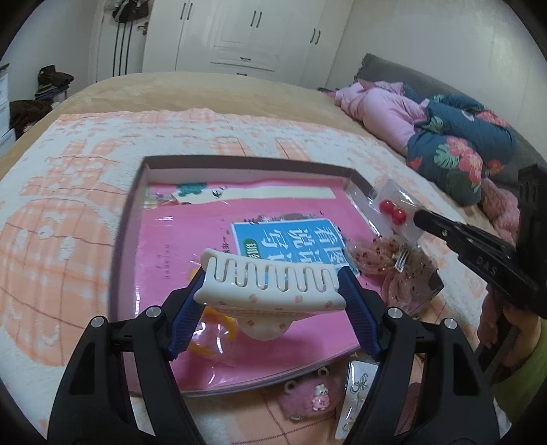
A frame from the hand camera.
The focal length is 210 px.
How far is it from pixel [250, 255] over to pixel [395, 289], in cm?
~15.1cm
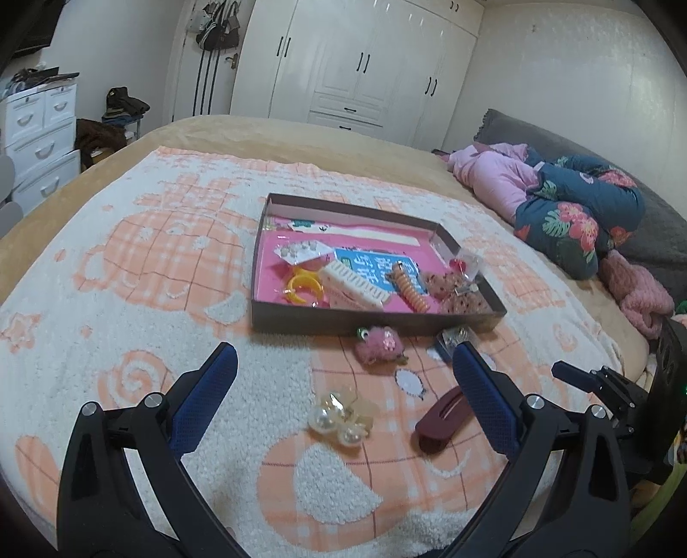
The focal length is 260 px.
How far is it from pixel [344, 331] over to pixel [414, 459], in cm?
~13.2cm
